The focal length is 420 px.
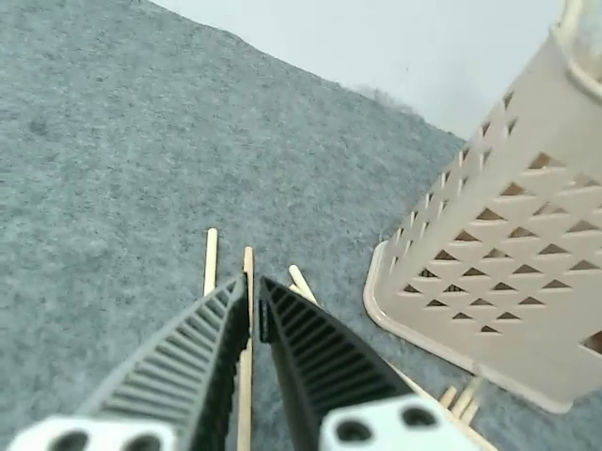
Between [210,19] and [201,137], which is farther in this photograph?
[210,19]

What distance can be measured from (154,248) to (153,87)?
13.9cm

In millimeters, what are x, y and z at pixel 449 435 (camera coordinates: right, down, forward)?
(25, 35, 71)

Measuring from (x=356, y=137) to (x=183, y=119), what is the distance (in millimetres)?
142

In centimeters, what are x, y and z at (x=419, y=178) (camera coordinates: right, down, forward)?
(9.8, -4.0, 35.2)

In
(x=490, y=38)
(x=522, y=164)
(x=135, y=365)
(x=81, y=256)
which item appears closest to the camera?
(x=135, y=365)

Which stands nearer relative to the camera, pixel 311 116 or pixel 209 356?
pixel 209 356

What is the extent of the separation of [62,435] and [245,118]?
0.28 meters

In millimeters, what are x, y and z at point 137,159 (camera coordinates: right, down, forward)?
(-102, -42, 266)

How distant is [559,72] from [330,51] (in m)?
0.26

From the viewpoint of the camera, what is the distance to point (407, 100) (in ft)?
1.30

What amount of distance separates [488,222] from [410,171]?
0.582ft

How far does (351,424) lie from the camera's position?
0.07 m

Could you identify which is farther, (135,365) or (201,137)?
(201,137)

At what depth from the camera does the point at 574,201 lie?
0.531 feet

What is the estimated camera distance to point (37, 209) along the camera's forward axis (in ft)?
0.73

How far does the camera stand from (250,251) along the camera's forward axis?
254mm

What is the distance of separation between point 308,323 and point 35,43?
304 mm

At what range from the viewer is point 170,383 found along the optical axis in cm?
8.6

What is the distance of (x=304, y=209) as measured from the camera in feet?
0.95

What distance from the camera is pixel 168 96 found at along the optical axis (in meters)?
0.31

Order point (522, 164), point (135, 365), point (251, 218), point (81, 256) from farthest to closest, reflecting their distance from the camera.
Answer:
1. point (251, 218)
2. point (81, 256)
3. point (522, 164)
4. point (135, 365)

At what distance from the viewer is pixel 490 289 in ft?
0.67
